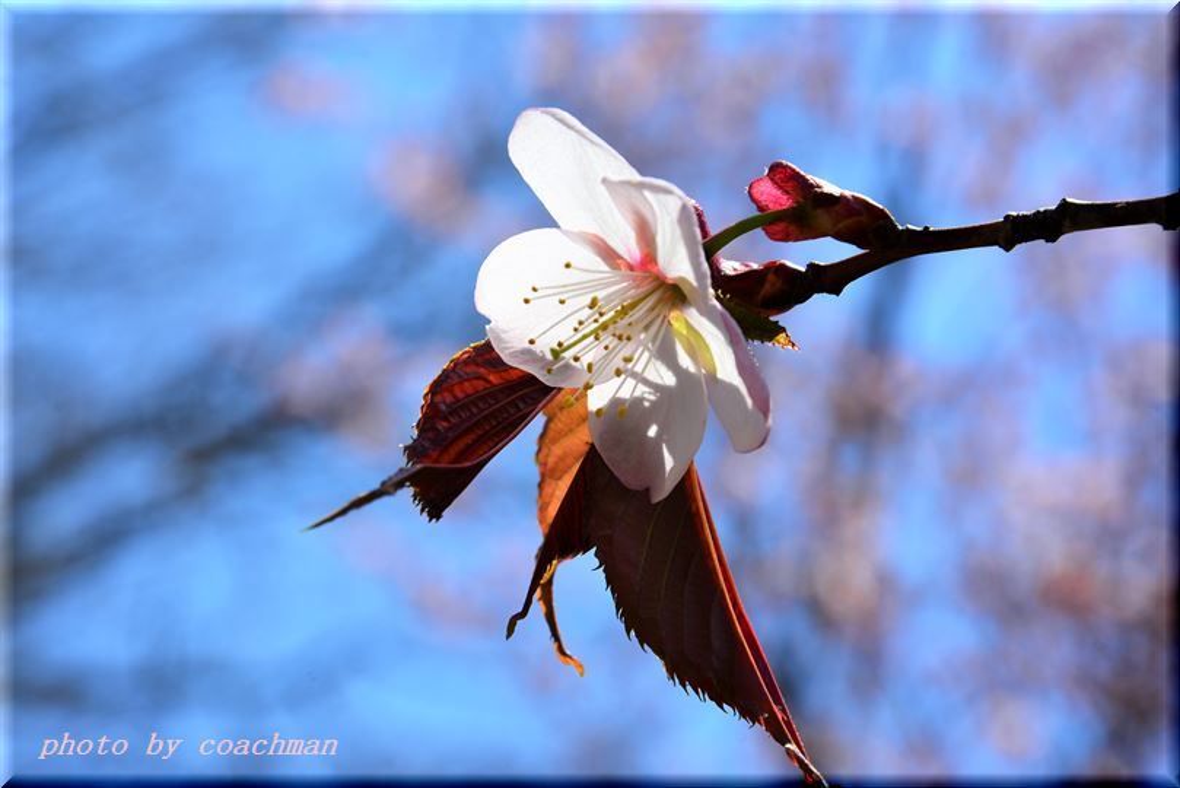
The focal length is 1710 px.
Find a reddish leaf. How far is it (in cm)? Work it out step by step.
Location: (549, 502)
Opposite edges: (557, 657), (566, 391)
Size in the image = sqrt((566 - 557)^2 + (657 - 391)^2) = 266 px
Physical size: about 2.7 cm
Distance = focal length * physical size / size in the image = 1710 * 2.7 / 266 = 17.4 cm
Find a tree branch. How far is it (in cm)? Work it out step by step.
Location: (976, 238)
Opposite edges: (781, 282), (1177, 197)
Size in the image = sqrt((1177 - 781)^2 + (282 - 197)^2) = 405 px
Physical size: about 3.6 cm
Distance = focal length * physical size / size in the image = 1710 * 3.6 / 405 = 15.2 cm
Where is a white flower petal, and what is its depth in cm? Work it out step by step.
Location: (649, 416)
Opposite edges: (639, 489), (661, 324)
Size in the image = sqrt((661 - 639)^2 + (489 - 324)^2) = 166 px
Physical size: about 1.6 cm
Distance = focal length * physical size / size in the image = 1710 * 1.6 / 166 = 16.5 cm
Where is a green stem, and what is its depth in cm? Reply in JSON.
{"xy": [744, 228], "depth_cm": 15.7}
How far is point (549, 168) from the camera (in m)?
0.169
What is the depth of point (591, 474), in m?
0.169
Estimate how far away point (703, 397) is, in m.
0.168
